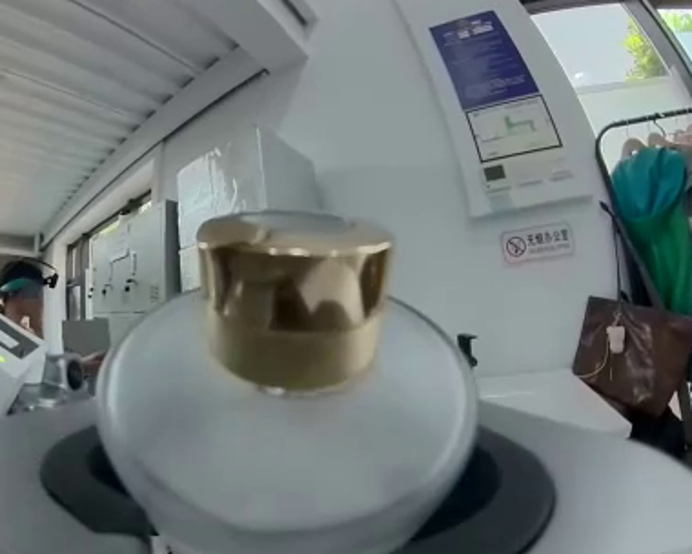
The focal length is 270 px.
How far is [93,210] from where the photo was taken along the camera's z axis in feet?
7.360

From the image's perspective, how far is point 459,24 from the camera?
87.1 centimetres

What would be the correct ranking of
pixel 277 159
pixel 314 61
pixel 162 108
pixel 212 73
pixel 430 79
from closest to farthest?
pixel 277 159 < pixel 430 79 < pixel 314 61 < pixel 212 73 < pixel 162 108

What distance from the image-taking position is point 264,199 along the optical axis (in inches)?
29.01

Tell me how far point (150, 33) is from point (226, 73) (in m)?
0.508

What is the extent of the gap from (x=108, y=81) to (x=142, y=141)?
56.2 centimetres

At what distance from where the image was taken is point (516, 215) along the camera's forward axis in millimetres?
878

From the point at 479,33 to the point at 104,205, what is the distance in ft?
11.242

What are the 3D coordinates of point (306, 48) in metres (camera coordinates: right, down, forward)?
(-0.156, -1.193, 1.165)

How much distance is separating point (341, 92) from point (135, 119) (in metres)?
1.718

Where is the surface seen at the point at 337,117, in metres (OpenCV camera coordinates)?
(-0.016, -0.704, 1.115)

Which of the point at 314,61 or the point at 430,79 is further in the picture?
the point at 314,61

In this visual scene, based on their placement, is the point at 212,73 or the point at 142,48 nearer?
the point at 142,48

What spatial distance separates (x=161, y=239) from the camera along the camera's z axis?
0.903m

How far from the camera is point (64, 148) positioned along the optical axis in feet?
4.953

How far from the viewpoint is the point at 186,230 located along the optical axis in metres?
0.876

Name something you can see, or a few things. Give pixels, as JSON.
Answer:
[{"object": "bottle", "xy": [288, 480]}]

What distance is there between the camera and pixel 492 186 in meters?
0.867
